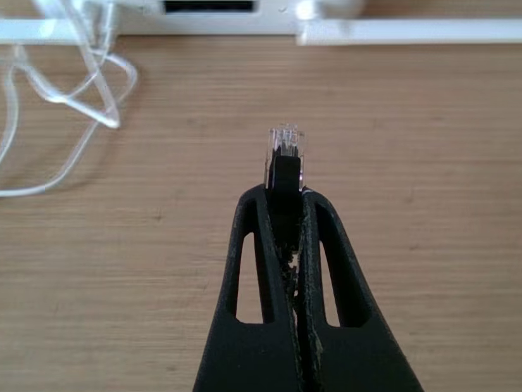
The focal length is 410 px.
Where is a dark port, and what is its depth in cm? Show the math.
Position in the image: (210, 6)
Edge pixels: (163, 7), (255, 7)
Size in pixels = 255 − 163 = 92 px
True size ≈ 5.5 cm
Distance = focal length × true size / size in pixels = 410 × 5.5 / 92 = 24.5 cm
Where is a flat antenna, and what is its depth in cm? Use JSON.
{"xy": [444, 28], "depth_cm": 24.8}
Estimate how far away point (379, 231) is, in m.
0.217
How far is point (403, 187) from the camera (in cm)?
22.6
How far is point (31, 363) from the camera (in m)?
0.201
